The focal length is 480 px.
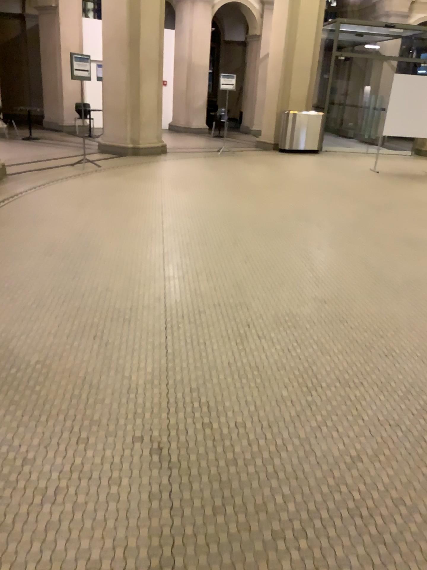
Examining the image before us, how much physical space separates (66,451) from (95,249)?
8.62ft

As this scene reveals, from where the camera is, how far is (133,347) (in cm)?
283

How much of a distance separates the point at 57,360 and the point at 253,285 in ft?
5.70

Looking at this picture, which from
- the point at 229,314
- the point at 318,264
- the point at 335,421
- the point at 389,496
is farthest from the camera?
the point at 318,264

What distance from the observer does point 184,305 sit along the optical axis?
3422 mm

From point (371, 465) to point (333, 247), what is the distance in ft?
10.1

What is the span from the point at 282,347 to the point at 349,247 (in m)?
2.29

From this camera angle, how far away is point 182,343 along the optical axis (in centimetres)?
292

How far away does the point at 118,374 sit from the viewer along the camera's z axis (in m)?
2.56

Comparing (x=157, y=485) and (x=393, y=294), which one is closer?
(x=157, y=485)

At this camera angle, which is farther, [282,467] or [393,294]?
[393,294]

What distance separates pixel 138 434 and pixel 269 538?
73cm

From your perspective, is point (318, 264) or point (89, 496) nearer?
point (89, 496)

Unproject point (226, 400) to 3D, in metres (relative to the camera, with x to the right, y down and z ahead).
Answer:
(0.07, 0.61, 2.40)

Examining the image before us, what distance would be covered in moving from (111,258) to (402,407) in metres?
2.70

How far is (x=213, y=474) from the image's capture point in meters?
1.93

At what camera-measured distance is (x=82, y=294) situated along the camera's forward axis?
348 centimetres

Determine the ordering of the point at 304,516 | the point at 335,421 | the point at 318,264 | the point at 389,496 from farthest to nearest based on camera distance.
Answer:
the point at 318,264, the point at 335,421, the point at 389,496, the point at 304,516

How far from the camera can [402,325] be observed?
3.32 m

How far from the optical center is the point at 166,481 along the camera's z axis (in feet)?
6.17

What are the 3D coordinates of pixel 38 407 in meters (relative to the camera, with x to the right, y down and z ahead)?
(-0.82, 0.61, 2.25)

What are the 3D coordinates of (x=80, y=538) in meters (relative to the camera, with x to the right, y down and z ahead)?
(-0.45, 0.88, 1.62)

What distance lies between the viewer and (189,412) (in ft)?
7.53
